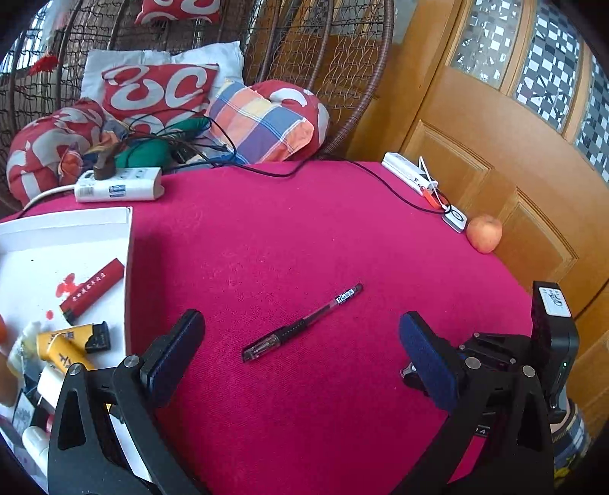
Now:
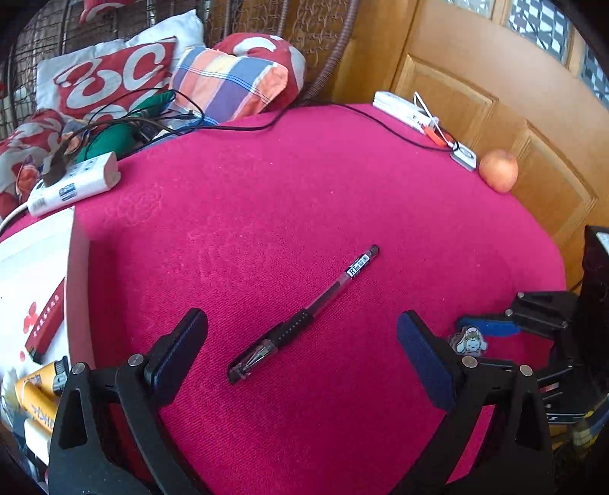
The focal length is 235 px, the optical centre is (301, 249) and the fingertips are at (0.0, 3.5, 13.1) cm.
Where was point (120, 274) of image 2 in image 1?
[160, 271]
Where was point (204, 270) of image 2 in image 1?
[232, 280]
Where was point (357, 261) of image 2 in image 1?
[344, 293]
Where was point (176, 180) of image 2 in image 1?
[212, 205]
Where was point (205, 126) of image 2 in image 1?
[237, 164]
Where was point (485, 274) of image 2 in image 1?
[452, 316]
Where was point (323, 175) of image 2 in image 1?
[330, 222]
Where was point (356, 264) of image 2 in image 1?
[344, 294]
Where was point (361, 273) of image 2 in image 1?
[347, 302]
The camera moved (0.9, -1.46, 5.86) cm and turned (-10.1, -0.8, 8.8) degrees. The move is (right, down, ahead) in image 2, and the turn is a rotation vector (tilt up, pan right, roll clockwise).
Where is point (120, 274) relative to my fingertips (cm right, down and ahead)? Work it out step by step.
Match in image 1: (160, 271)
Lens distortion: too large to triangulate
Depth by eye ≈ 13.8 cm
Right of the camera ≈ -13.7 cm
Down from the camera ≈ 1.9 cm
Offset = (right, down, depth) - fingertips = (-13.7, 1.9, 13.8) - (0.0, 3.5, 13.1) = (-13.7, -1.6, 0.7) cm
If I closed now, would that point be between the fingertips? no
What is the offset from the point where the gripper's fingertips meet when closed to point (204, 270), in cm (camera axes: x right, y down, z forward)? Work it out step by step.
Match in image 1: (232, 280)
Lens distortion: too large to triangulate
Depth by eye ≈ 15.6 cm
Right of the camera ≈ -6.9 cm
Down from the camera ≈ 1.5 cm
Offset = (right, down, depth) - fingertips = (-6.9, 1.5, 15.6) - (0.0, 3.5, 13.1) = (-6.9, -2.0, 2.5) cm
If I closed now, would that point be between the fingertips? no
